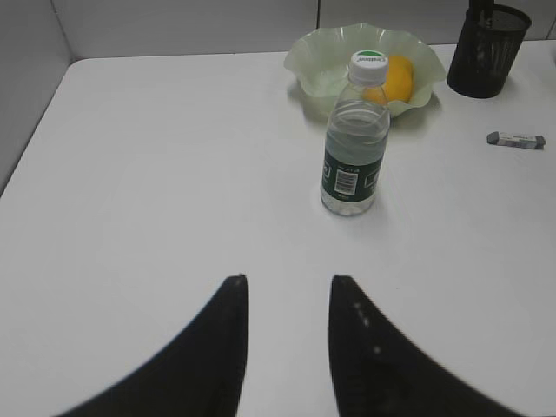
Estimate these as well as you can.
Could you tell me the width of the bottle at column 360, row 117?
5.4 cm.
Camera-to-bottle at column 360, row 117 range?
38.0 cm.
